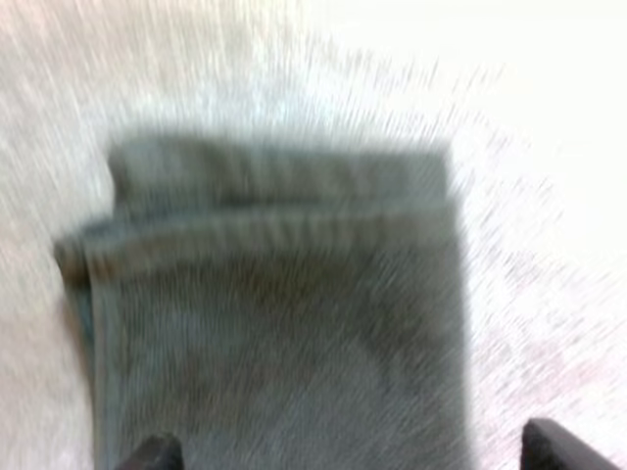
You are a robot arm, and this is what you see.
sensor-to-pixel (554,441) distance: 8.2 centimeters
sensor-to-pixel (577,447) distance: 8.3 centimeters
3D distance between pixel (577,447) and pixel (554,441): 0.4 centimeters
